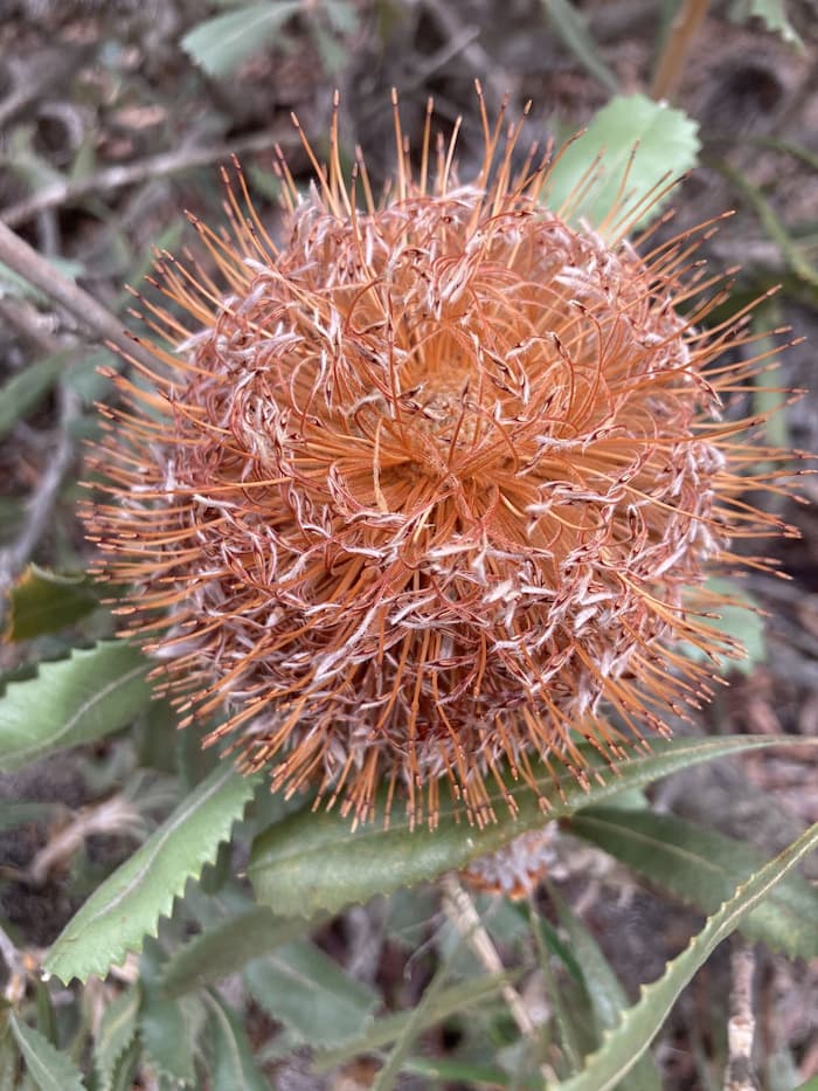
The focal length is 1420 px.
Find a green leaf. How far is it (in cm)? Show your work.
Pixel: (150, 879)
Opposite edges: (61, 980), (243, 777)
Apparent span = √((243 - 61)² + (980 - 777)²) = 273 px
Actual span ≈ 3.1 cm
Depth = focal length · actual span / apparent span = 1420 · 3.1 / 273 = 16.1 cm
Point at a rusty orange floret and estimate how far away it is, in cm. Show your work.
Pixel: (430, 483)
Opposite edges: (167, 688), (711, 226)
Apparent span = √((711 - 167)² + (688 - 226)²) = 714 px
Actual span ≈ 8.5 cm
Depth = focal length · actual span / apparent span = 1420 · 8.5 / 714 = 16.9 cm
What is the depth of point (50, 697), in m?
0.17
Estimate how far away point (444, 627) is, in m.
0.16
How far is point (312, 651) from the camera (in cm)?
16.2
